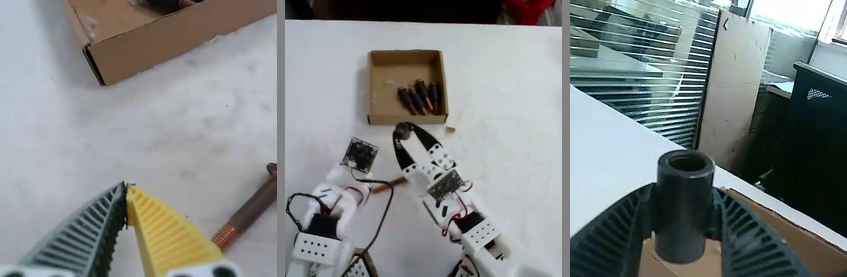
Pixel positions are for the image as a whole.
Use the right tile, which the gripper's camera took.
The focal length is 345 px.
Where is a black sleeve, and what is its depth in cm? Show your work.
Location: (684, 212)
Opposite edges: (681, 264), (683, 150)
Size in pixels = sqrt((683 - 681)^2 + (264 - 150)^2) = 114 px
True size ≈ 4.2 cm
Distance = focal length * true size / size in pixels = 345 * 4.2 / 114 = 12.7 cm
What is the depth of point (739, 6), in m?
1.51
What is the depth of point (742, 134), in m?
1.59
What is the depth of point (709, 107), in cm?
130.3
